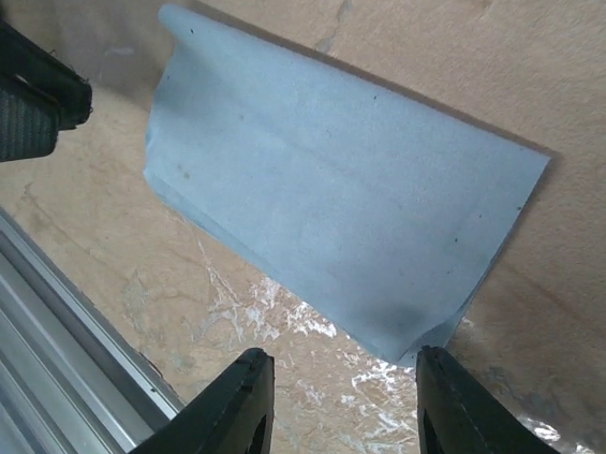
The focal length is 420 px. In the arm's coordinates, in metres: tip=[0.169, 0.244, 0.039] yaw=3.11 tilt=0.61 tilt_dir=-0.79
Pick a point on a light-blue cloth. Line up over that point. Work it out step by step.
Light-blue cloth: at (375, 203)
Spot straight below the gripper: (394, 334)
Gap right in the image ≈ -0.005 m
Gap up in the image ≈ 0.038 m
Image right, in the arm's axes = (cos(yaw), sin(yaw)) = (cos(3.11), sin(3.11)) = (-1.000, 0.032)
Image up, in the arm's axes = (-sin(yaw), cos(yaw)) = (-0.032, -1.000)
Move = gap right × image right + gap up × image up = -0.005 × (-1.000, 0.032) + 0.038 × (-0.032, -1.000) = (0.004, -0.038) m
Goal = tip + move = (0.169, 0.244) + (0.004, -0.038) = (0.173, 0.206) m
Length of the move = √(0.004² + (-0.038)²) = 0.038 m
Lined up to begin with (within 0.02 m)? 0.038 ≥ 0.02, so no
